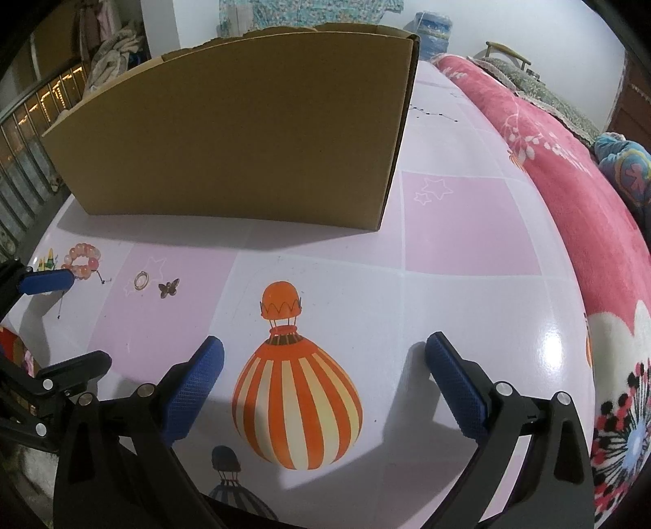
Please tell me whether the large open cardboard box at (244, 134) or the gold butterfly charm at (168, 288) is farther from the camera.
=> The gold butterfly charm.
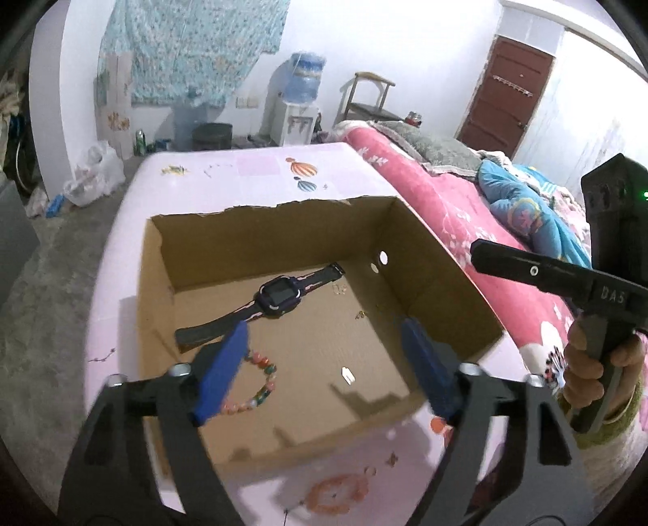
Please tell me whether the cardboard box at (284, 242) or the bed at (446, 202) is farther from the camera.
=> The bed.
